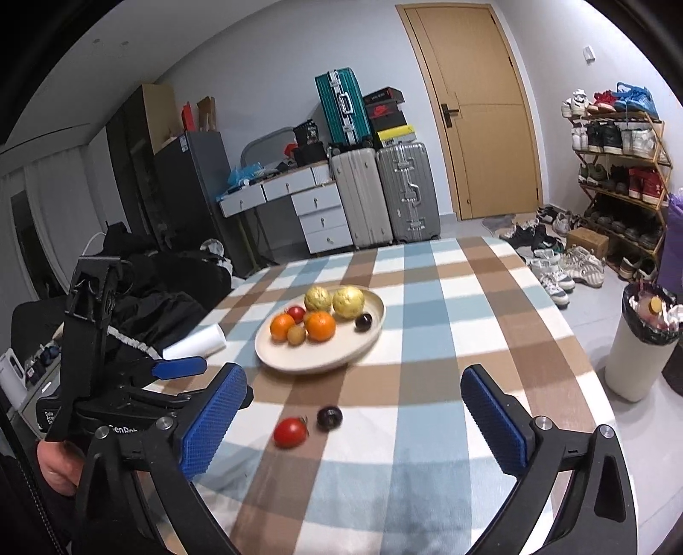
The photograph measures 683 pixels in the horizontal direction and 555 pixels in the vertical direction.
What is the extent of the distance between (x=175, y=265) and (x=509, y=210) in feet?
8.903

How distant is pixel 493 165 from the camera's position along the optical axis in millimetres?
2030

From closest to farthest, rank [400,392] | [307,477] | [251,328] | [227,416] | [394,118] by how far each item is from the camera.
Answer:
[227,416]
[307,477]
[400,392]
[251,328]
[394,118]

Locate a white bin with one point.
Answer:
(638, 345)

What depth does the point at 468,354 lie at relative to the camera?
290mm

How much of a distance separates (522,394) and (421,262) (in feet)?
1.242

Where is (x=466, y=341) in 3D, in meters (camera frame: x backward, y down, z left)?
(-0.310, 0.059, -0.144)

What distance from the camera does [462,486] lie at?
159 millimetres

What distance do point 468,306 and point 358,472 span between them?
0.281m

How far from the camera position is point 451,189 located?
2.216m

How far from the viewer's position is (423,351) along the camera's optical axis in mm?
320

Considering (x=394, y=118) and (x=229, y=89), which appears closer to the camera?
(x=394, y=118)

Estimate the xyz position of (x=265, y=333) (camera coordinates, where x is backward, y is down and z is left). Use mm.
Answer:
(-417, 63, 147)

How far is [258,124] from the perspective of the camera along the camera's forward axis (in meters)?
2.012

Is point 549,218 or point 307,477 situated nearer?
point 307,477

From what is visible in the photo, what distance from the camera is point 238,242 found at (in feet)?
7.462

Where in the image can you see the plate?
(325, 362)

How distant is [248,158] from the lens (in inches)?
85.10

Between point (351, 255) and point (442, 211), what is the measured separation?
196.9 centimetres
